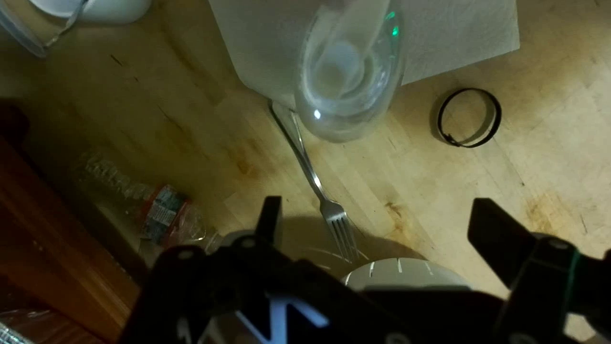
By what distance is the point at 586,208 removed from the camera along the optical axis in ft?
1.23

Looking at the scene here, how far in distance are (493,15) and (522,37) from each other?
0.117 ft

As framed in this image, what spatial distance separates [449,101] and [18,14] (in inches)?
19.44

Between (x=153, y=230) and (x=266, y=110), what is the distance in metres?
0.19

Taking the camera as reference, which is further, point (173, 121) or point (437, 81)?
point (173, 121)

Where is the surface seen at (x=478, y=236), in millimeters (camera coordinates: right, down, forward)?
(74, 27, 151)

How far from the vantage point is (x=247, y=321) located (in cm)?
11.1

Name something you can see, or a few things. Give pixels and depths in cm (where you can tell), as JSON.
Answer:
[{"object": "black ring", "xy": [470, 116]}, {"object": "plastic bottle", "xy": [164, 215], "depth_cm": 40.5}, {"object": "slim metal utensil", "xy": [332, 209], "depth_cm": 42.0}]

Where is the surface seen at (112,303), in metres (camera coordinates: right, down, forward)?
(-0.182, 0.121, 0.327)

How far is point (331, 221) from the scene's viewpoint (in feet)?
1.40

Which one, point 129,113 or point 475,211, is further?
point 129,113

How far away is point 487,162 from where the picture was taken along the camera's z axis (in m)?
0.38

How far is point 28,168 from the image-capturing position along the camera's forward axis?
32.6cm

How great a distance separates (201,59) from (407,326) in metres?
0.39

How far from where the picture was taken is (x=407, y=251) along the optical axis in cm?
42.4

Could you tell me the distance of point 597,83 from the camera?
1.114ft

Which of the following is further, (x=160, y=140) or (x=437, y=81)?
(x=160, y=140)

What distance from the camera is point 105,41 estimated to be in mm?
404
